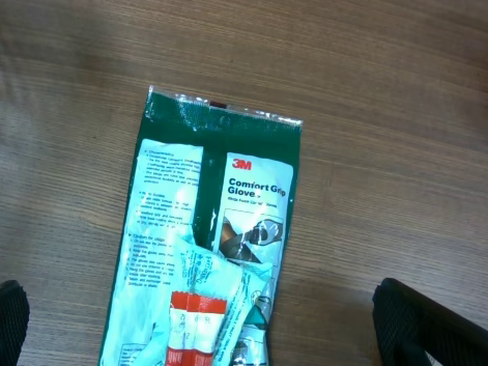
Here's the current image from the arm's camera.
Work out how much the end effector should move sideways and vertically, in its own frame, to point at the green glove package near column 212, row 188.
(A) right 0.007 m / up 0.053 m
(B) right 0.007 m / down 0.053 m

(B) right 0.007 m / down 0.053 m

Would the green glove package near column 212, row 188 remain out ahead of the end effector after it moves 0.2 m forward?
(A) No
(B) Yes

(A) No

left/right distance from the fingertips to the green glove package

right 0.007 m

